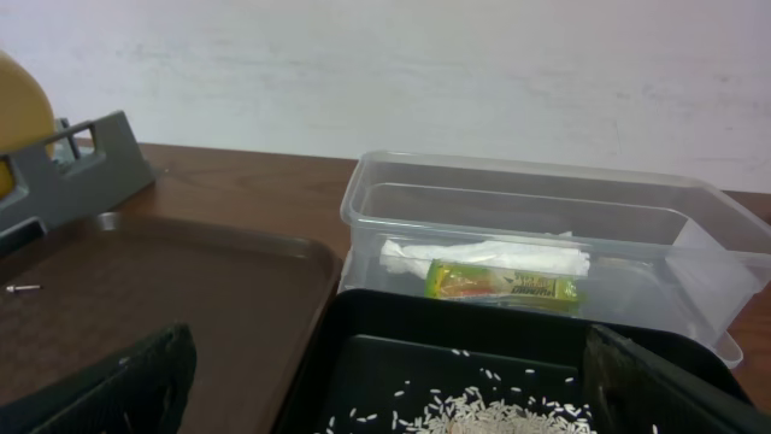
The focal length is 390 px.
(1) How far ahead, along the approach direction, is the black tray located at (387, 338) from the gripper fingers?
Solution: About 6.7 inches.
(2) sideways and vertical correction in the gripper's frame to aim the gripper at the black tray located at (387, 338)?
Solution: Right 0.1 inches, down 5.8 inches.
